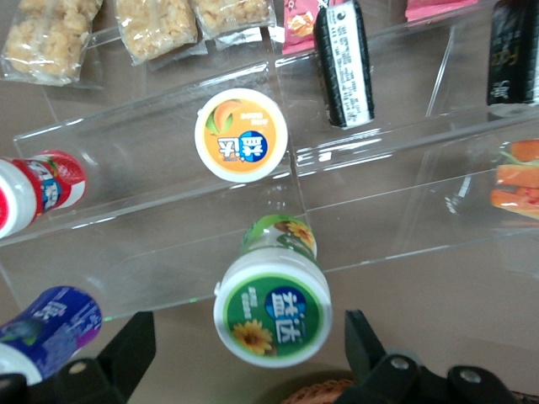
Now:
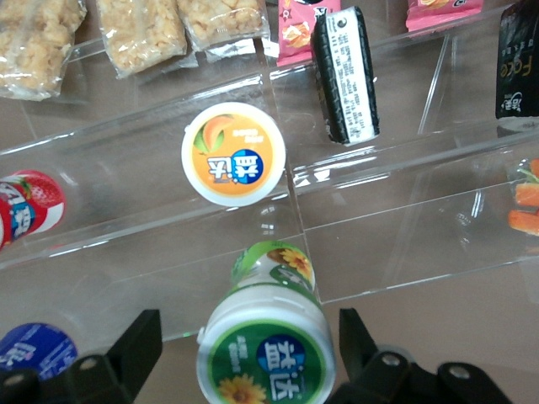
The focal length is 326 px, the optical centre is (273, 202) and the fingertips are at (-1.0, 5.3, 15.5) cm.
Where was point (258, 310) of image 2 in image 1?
[266, 266]
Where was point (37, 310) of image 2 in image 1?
[66, 274]
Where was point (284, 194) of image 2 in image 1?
[286, 172]
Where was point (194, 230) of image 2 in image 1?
[204, 204]
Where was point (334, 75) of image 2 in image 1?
[333, 64]
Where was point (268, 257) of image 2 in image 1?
[275, 227]
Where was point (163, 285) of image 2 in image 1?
[177, 255]
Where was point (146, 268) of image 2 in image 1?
[161, 239]
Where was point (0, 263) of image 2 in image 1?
[33, 232]
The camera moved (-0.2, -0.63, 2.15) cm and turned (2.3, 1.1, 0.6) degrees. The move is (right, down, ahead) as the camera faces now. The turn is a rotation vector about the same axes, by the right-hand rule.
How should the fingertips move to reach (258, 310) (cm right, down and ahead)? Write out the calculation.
Match in image 1: (266, 266)
Lens distortion: small
Without the rotation = (266, 266) rotated by (-2.3, -1.1, -0.6) degrees = (260, 280)
Shift in y = 280 - 310 = -30 px
Pixels from centre = 280 - 202 = 78 px
Depth = (focal length * move down - pixels from centre * move ahead) / shift = (326 * (-0.63) - 78 * 2.15) / (-30) = (-205.38 - 167.7) / (-30) = -373.08 / (-30) = 12.4 cm
Right of the camera = (x - centre x) * depth / focal length = (258 - 273) * 12.4 / 326 = -0.6 cm
Down from the camera = (y - centre y) * depth / focal length = (310 - 202) * 12.4 / 326 = 4.1 cm
Offset = (right, down, depth) - fingertips = (-0.6, 4.1, 12.4) - (-1.0, 5.3, 15.5) = (0.4, -1.2, -3.1) cm
Between the fingers? maybe
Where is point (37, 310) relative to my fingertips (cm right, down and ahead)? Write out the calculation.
Match in image 1: (66, 274)
Lens distortion: small
Without the rotation = (66, 274) rotated by (-2.3, -1.1, -0.6) degrees = (56, 291)
Shift in x = 56 - 37 = 19 px
Pixels from centre = 56 - 273 = -217 px
Depth = (focal length * move right - pixels from centre * move ahead) / shift = (326 * (-0.2) - (-217) * 2.15) / 19 = (-65.2 - (-466.55)) / 19 = 401.35 / 19 = 21.1 cm
Right of the camera: about -15.5 cm
Down from the camera: about 7.1 cm
Offset = (right, down, depth) - fingertips = (-15.5, 7.1, 21.1) - (-1.0, 5.3, 15.5) = (-14.5, 1.8, 5.6) cm
Between the fingers? no
